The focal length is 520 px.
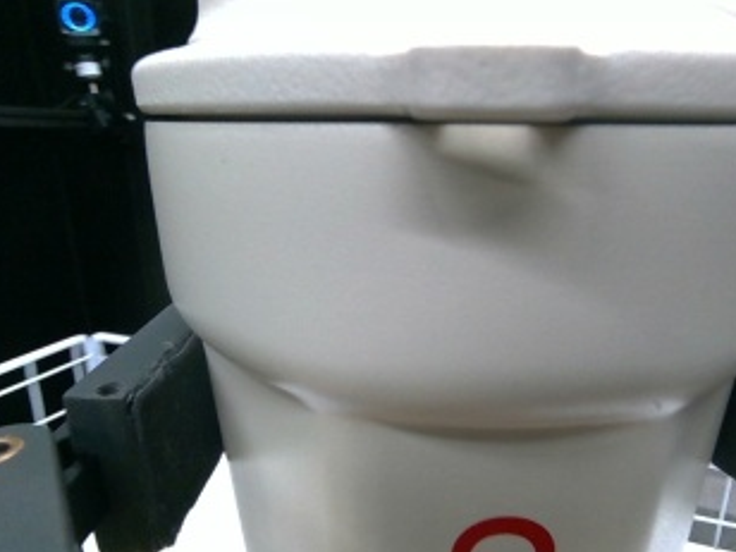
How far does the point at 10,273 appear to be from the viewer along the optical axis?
1.190m

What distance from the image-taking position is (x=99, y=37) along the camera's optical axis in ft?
3.921

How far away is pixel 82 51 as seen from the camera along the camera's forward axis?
1193 millimetres

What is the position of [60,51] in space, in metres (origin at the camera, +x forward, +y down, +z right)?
(1.185, -0.487, -0.660)

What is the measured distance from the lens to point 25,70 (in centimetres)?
117.7

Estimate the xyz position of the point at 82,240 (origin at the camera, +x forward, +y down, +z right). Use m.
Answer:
(1.302, -0.086, -0.677)

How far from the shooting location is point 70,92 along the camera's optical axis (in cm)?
122.0

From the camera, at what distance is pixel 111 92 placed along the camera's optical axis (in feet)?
4.072

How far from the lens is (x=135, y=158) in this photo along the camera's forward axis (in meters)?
1.336

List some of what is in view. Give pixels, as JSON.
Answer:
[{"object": "tub", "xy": [483, 290]}]

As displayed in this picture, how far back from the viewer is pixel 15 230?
3.902 feet
